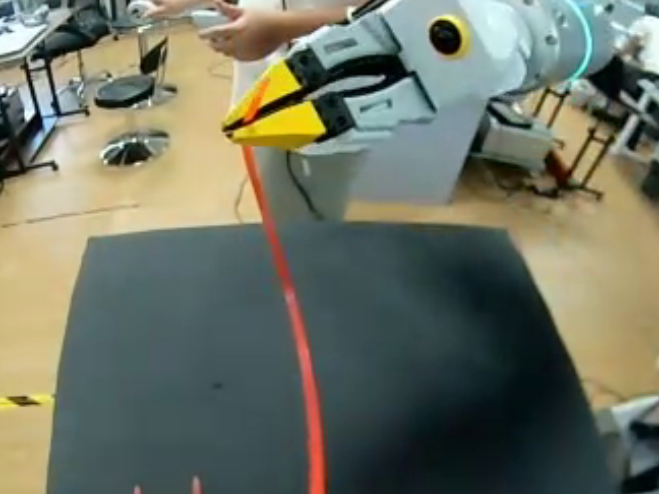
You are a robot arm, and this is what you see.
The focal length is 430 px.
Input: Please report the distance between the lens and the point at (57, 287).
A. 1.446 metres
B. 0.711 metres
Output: A
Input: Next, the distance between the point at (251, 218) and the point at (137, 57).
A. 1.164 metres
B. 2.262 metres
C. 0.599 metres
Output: B
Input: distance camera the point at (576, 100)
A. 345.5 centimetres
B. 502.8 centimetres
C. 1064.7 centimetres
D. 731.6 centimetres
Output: A
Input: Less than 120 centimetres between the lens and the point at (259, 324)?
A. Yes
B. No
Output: A
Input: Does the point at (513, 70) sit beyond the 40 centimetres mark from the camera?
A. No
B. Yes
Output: A
